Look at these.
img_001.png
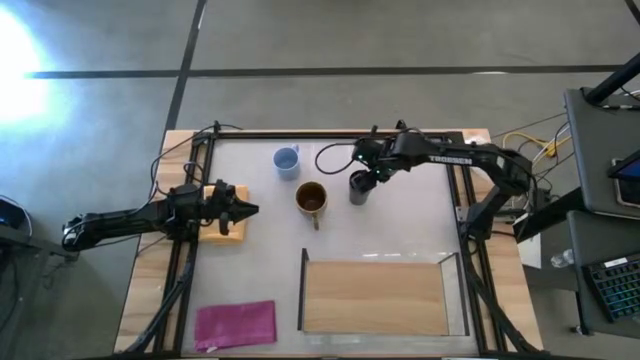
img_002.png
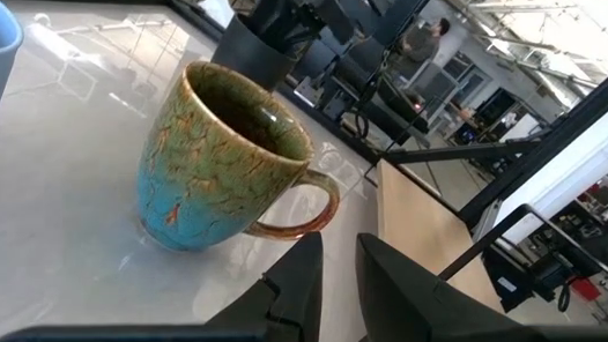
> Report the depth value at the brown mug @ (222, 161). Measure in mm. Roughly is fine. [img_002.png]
217 millimeters
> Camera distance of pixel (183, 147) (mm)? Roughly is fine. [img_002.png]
221 millimeters
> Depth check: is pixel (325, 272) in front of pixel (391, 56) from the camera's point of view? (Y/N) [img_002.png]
Y
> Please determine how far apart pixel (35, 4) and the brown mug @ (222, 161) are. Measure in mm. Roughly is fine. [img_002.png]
329 millimeters
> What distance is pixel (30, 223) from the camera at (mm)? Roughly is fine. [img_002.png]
224 millimeters
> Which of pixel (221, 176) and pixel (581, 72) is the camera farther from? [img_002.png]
pixel (581, 72)
